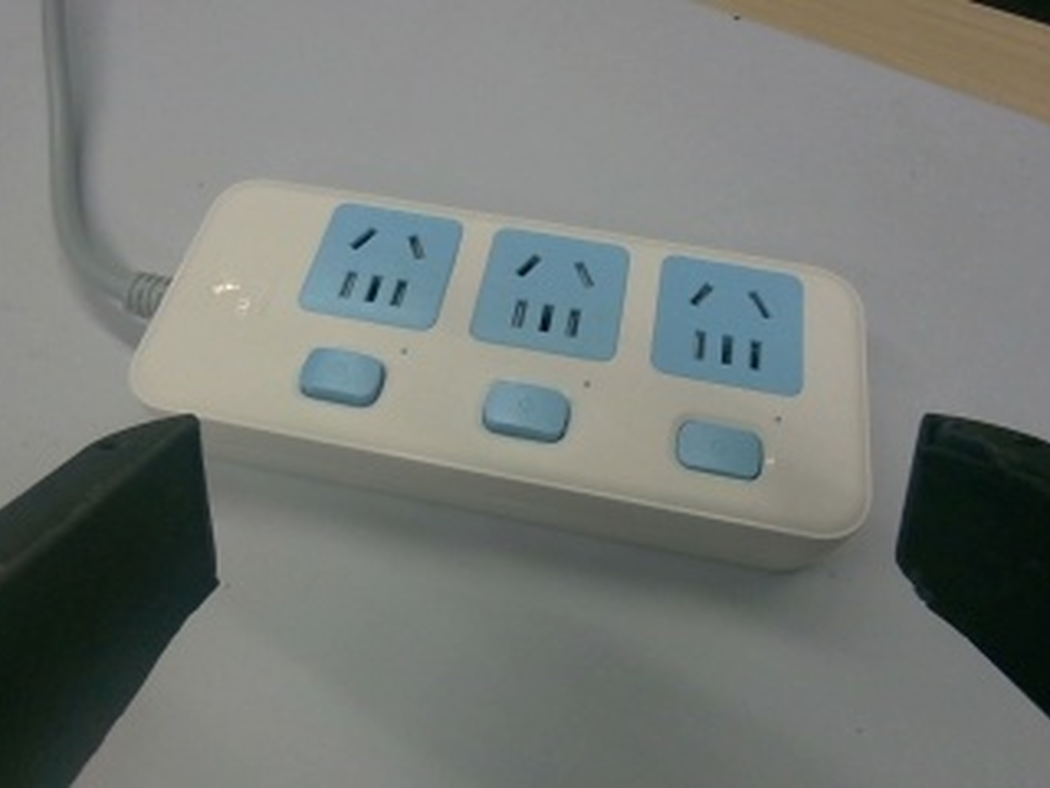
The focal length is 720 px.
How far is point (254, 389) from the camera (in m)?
0.160
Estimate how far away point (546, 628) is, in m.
0.163
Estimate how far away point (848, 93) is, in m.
0.248
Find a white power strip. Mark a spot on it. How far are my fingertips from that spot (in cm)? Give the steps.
Where the fingertips would meet: at (547, 435), depth ≈ 11.2 cm
White power strip: at (520, 372), depth ≈ 16.0 cm
Forward = object depth - fingertip depth = 16.0 - 11.2 = 4.8 cm
Right of the fingertips ≈ -0.2 cm
Down from the fingertips ≈ -1.1 cm
Distance = sqrt(forward^2 + right^2 + down^2) = sqrt(4.8^2 + (-0.2)^2 + (-1.1)^2) = 4.9 cm
